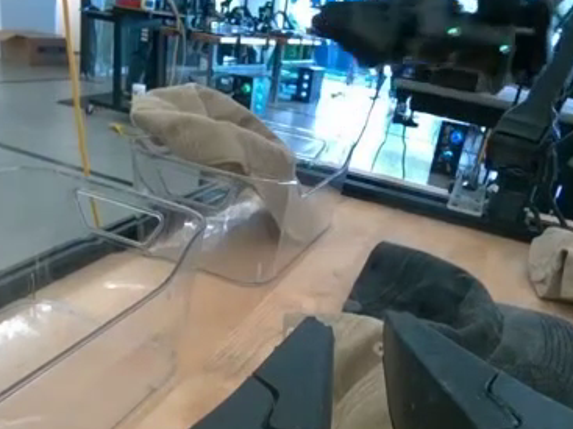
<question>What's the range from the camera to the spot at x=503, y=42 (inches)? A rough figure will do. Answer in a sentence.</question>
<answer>The camera is separated from the spot at x=503, y=42 by 20 in.</answer>
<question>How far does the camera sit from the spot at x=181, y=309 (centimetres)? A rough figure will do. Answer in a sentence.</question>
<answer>The estimated depth of the spot at x=181, y=309 from the camera is 41 cm.</answer>
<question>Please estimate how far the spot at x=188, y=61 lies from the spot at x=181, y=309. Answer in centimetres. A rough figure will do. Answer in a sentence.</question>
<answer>Between the spot at x=188, y=61 and the spot at x=181, y=309, the distance is 323 cm.</answer>
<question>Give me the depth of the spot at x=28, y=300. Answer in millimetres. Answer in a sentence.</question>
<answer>Along the camera's viewing axis, the spot at x=28, y=300 is 397 mm out.</answer>
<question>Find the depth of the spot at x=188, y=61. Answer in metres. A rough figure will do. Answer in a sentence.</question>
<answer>The camera is separated from the spot at x=188, y=61 by 3.40 m.</answer>
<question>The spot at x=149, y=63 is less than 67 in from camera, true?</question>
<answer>No</answer>
